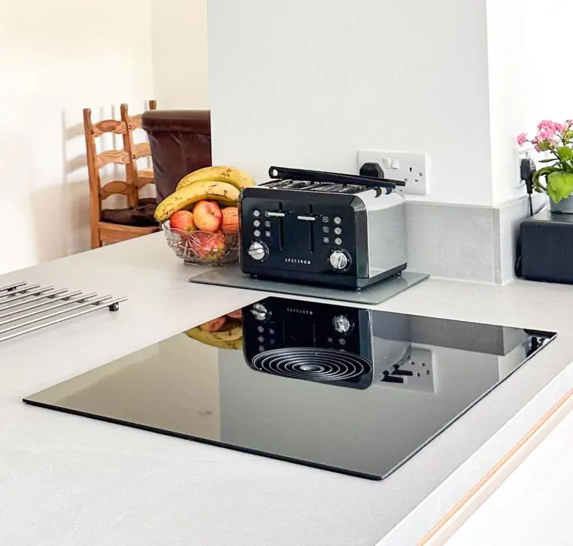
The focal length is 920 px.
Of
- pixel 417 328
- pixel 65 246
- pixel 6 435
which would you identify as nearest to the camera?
pixel 6 435

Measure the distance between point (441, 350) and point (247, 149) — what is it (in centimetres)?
72

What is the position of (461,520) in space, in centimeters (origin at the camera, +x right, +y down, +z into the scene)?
(17, 24, 89)

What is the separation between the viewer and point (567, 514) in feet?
3.76

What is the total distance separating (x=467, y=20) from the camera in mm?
1485

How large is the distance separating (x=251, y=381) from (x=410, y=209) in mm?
604

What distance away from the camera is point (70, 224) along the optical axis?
456cm

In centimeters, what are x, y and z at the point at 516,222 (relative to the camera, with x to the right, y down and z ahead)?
(40, -9, 158)

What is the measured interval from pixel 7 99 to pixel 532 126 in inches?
122

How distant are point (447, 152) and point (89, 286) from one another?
0.66 meters

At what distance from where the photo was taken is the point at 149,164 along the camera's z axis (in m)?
4.96

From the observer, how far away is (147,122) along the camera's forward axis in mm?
3830

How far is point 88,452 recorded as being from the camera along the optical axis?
0.92m

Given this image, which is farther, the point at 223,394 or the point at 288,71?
the point at 288,71

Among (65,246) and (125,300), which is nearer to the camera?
(125,300)

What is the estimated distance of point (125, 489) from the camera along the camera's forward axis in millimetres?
836

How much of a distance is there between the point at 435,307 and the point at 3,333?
64cm

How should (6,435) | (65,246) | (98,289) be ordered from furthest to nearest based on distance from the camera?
1. (65,246)
2. (98,289)
3. (6,435)

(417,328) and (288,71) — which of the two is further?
(288,71)

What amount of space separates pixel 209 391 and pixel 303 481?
0.27 metres

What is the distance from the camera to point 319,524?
760mm

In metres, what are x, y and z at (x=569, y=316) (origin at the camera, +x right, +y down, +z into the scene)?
(0.41, 0.06, 1.34)

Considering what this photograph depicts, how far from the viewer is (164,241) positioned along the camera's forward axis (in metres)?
1.96
